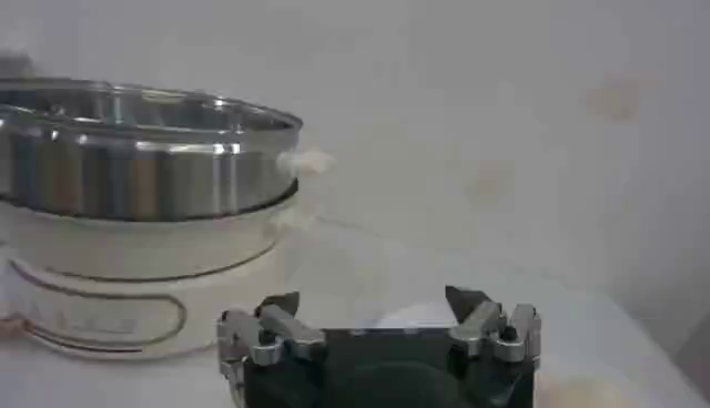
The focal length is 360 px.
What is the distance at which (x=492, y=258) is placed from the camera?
2.134ft

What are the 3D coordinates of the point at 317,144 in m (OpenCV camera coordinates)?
(-0.077, -0.125, 0.699)

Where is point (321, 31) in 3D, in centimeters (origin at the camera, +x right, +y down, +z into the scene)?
(-6.4, -31.3, 63.4)

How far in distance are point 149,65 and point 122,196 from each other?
56.5cm

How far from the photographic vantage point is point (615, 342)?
44.7 cm

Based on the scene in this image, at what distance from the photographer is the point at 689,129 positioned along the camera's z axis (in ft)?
1.92

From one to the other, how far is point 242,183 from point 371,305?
258mm

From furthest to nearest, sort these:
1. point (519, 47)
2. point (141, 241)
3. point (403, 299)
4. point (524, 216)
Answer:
1. point (524, 216)
2. point (519, 47)
3. point (403, 299)
4. point (141, 241)

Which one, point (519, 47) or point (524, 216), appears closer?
point (519, 47)

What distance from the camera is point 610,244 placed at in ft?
2.17

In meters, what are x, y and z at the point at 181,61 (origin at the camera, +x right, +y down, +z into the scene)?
(-0.343, -0.287, 0.697)

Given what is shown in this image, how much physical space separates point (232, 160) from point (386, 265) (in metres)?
0.36

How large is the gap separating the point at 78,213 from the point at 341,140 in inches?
18.50

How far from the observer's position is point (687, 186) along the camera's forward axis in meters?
0.61

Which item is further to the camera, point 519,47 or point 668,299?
point 668,299

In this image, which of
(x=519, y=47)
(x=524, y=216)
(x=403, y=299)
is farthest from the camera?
(x=524, y=216)

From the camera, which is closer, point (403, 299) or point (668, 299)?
point (403, 299)

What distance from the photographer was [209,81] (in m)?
0.70

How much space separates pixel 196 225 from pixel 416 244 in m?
0.46

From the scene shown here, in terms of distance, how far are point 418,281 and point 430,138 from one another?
26.3 centimetres

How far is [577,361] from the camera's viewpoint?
400 mm

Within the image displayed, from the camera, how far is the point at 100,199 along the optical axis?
0.27 metres

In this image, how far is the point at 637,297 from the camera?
68.1cm
